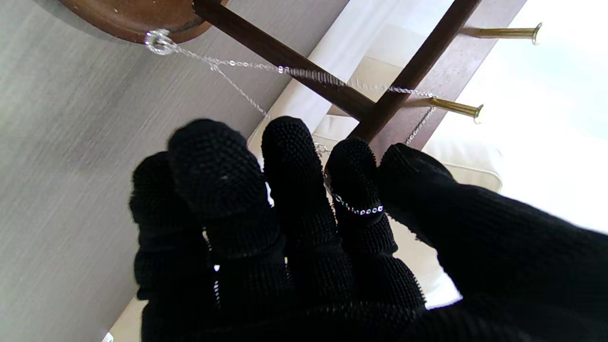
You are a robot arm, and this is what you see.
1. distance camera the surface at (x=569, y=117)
Roughly 26.9 cm from the viewpoint.
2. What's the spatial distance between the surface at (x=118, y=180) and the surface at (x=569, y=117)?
Approximately 45.5 cm.
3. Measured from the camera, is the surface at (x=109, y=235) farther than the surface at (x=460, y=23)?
Yes
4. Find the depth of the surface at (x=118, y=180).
Somewhere near 23.7 cm.
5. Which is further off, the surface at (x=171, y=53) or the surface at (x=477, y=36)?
I'd go with the surface at (x=171, y=53).
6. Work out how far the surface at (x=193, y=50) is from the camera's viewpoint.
Somewhere near 22.5 cm.
